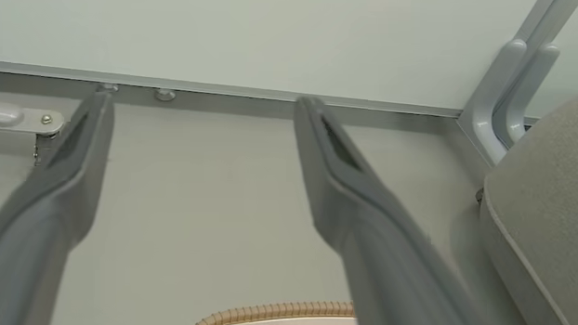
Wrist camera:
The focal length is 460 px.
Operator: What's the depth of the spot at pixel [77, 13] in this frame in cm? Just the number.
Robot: 60
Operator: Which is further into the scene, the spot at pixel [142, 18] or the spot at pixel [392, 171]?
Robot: spot at pixel [392, 171]
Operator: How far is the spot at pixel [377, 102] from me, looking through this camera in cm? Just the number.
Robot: 86
